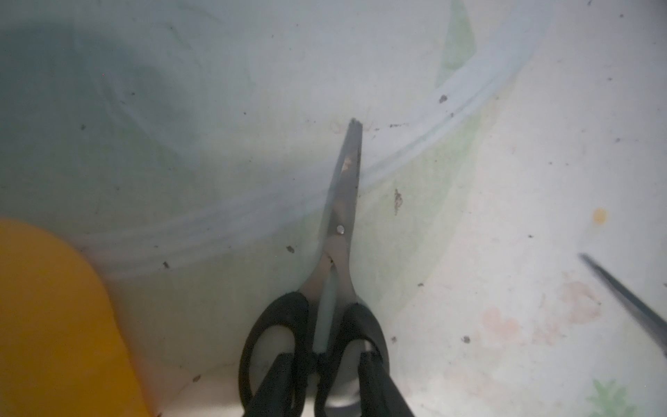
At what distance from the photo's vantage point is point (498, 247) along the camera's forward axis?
96 mm

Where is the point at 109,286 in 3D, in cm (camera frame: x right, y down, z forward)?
(-8.4, 2.4, 9.0)

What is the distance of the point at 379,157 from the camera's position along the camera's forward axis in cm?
9.3

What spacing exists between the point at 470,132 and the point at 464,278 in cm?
5.6

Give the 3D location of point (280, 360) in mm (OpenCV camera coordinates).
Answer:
(-17, 49, 87)

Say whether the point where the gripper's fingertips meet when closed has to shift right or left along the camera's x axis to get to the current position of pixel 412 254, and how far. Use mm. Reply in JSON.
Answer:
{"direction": "right", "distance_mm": 35}

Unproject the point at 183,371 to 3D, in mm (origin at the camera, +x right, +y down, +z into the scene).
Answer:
(-57, 56, 92)

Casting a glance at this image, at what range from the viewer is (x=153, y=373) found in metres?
0.09

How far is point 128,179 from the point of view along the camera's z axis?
0.09m

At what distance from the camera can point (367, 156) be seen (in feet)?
0.30

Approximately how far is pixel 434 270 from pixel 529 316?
0.148 feet

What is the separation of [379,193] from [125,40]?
0.360 ft

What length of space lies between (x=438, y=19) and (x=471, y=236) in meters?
0.08

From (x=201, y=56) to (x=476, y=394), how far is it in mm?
169

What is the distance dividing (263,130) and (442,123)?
0.07m

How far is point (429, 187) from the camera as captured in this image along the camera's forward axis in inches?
3.71

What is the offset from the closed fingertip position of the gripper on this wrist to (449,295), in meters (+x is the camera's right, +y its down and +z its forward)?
(0.050, -0.021, 0.001)

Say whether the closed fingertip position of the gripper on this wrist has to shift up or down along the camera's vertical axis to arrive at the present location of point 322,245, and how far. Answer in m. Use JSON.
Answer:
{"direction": "up", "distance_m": 0.041}

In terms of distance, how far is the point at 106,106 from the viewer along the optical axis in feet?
0.29

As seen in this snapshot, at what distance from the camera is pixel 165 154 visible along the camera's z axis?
8.9cm

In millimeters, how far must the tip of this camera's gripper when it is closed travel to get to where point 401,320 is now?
32

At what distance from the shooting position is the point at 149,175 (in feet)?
0.29
